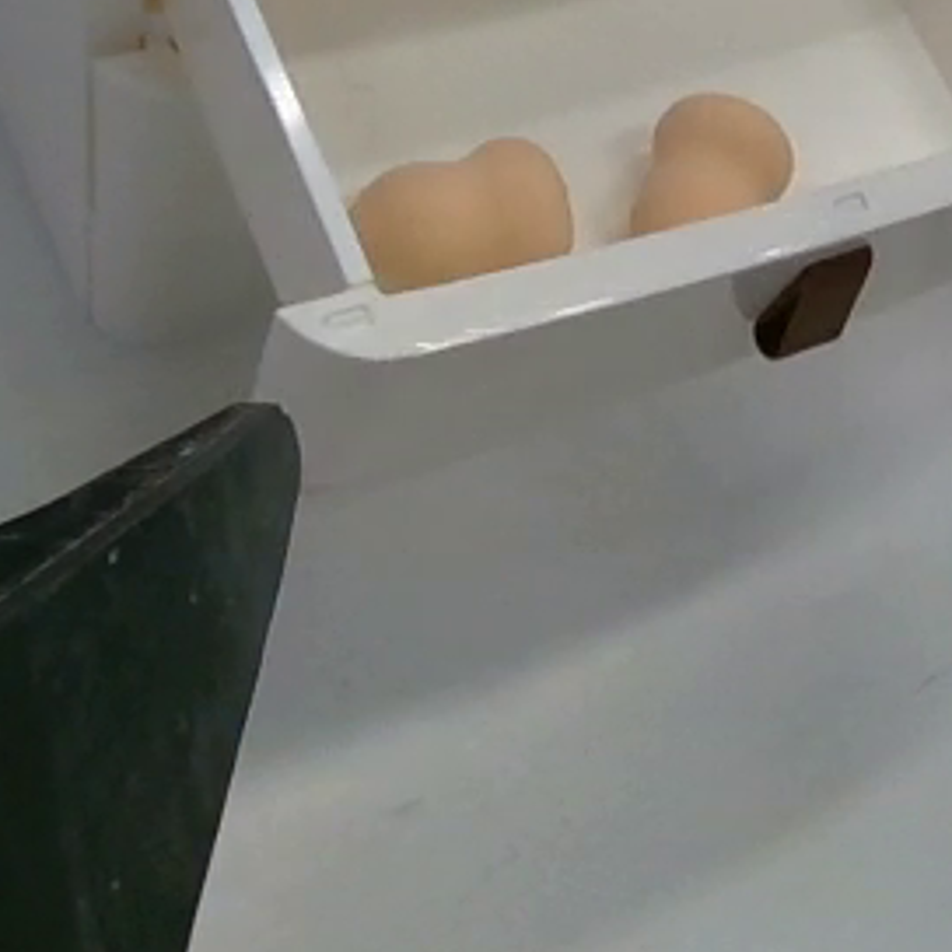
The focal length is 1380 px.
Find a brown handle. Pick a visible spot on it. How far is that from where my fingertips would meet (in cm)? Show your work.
Where the fingertips would meet: pixel (620, 441), depth ≈ 14.9 cm
Brown handle: pixel (813, 302), depth ≈ 33.9 cm
Forward = object depth - fingertip depth = 33.9 - 14.9 = 19.0 cm
Right of the fingertips ≈ 4.1 cm
Down from the fingertips ≈ -1.3 cm
Straight-line distance = √(forward² + right² + down²) = √(19.0² + 4.1² + (-1.3)²) = 19.5 cm
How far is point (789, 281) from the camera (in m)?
0.33
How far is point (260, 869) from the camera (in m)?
0.41
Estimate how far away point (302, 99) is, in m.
0.36
